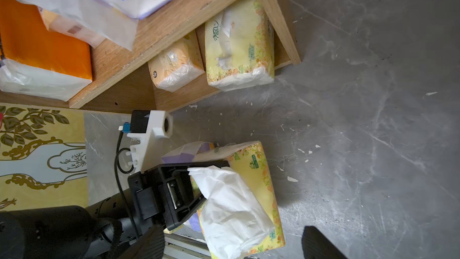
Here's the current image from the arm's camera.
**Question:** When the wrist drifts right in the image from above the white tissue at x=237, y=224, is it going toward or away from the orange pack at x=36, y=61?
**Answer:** Away from

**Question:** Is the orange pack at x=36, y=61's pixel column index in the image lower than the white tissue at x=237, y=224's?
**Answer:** Yes

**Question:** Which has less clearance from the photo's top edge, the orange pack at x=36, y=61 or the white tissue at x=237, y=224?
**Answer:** The orange pack

